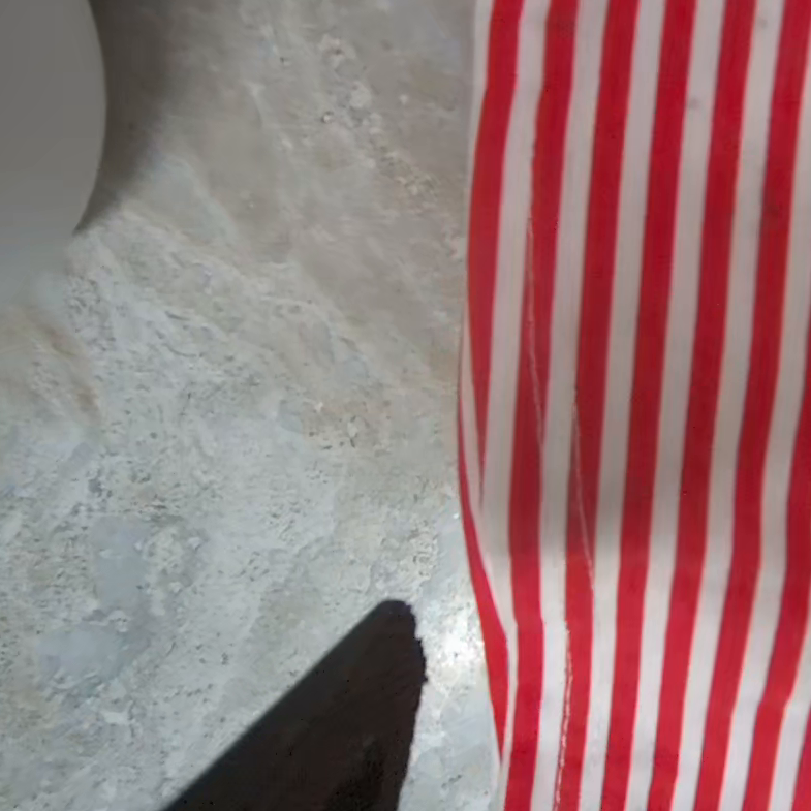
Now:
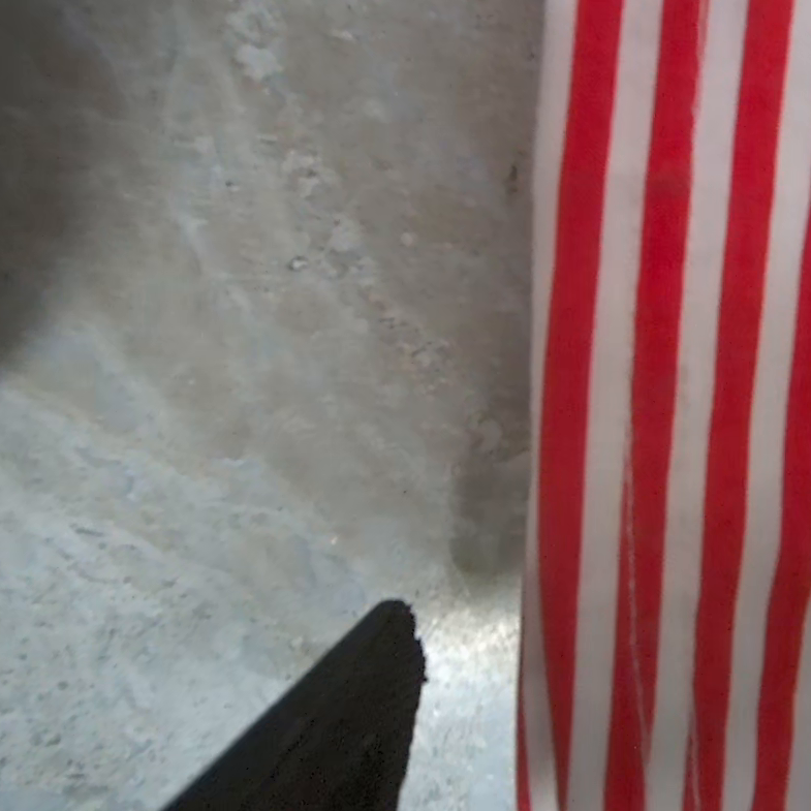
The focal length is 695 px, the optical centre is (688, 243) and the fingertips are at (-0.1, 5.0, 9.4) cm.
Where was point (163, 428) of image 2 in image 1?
[231, 239]
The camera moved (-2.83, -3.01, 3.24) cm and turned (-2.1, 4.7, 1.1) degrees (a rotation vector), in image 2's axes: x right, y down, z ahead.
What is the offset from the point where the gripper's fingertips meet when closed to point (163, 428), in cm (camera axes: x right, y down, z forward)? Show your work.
In image 1: (231, 239)
Lens distortion: small
With the camera's turn undone = (231, 239) rotated by (2.1, -4.7, -1.1) degrees = (144, 222)
Shift in y = 222 - 428 = -206 px
Pixels from centre = 222 - 243 = -21 px
Depth = (focal length * move down - pixels from centre * move ahead) / shift = (695 * (-3.01) - (-21) * 3.24) / (-206) = (-2091.95 - (-68.04)) / (-206) = -2023.91 / (-206) = 9.8 cm
Right of the camera ~ -7.4 cm
Down from the camera ~ 2.4 cm
From the fingertips = (right, down, depth) - fingertips = (-7.4, 2.4, 9.8) - (-0.1, 5.0, 9.4) = (-7.3, -2.6, 0.4) cm
Is that point where the fingertips would close? no
